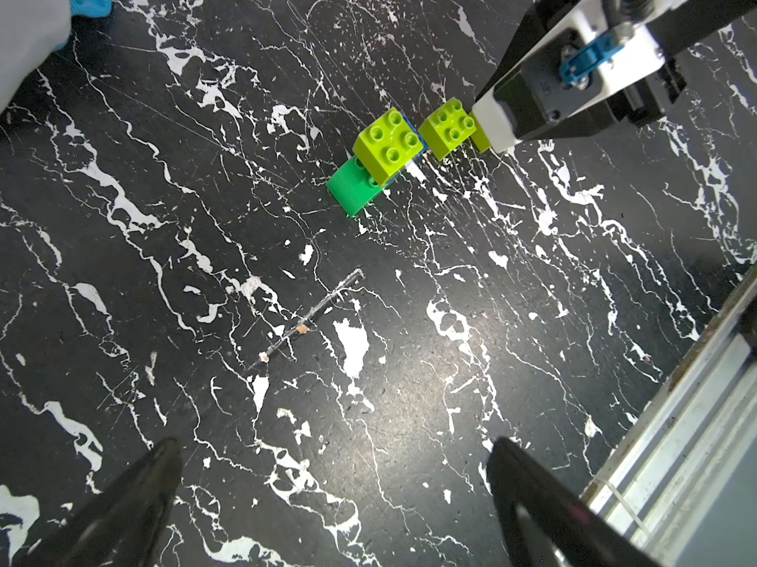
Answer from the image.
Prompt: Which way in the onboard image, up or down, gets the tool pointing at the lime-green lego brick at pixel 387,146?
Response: up

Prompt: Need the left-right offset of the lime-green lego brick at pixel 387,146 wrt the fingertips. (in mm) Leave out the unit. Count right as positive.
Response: +31

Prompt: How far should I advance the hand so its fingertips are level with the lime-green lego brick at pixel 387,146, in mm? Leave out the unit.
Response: 151

